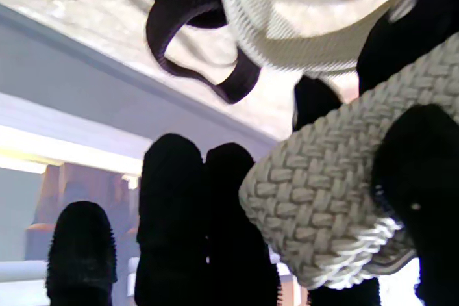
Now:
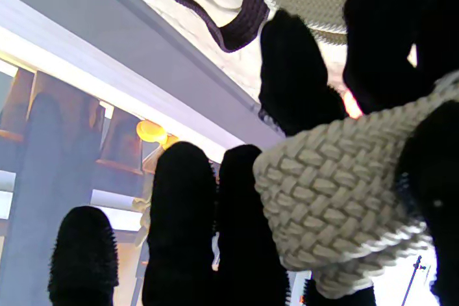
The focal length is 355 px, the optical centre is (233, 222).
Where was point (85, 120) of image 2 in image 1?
[111, 196]
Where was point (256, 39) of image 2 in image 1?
[258, 85]
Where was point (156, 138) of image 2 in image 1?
hidden
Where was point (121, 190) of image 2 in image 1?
hidden
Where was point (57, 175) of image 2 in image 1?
hidden
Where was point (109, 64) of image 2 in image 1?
[126, 140]
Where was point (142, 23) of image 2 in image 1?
[150, 95]
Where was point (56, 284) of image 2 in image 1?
on the gripper
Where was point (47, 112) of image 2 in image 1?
[76, 197]
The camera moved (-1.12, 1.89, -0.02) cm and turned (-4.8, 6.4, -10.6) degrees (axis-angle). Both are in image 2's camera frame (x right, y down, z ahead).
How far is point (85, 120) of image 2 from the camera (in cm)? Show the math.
Same point in image 1: (111, 196)
Lens distortion: small
Corrected for the turn = (111, 196) rotated by (4.8, -6.4, 10.6) degrees = (73, 137)
Shift in y = 137 - 120 = 17 px
Pixels from centre = 137 - 222 = -85 px
Depth = (focal length × move down - pixels from centre × move ahead) / shift = (355 × 1.89 - (-85) × (-0.02)) / 17 = (670.95 - 1.7) / 17 = 669.25 / 17 = 39.4 cm
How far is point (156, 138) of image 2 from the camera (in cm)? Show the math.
Same point in image 1: hidden, so can't triangulate
Estimated depth ≈ 49.8 cm
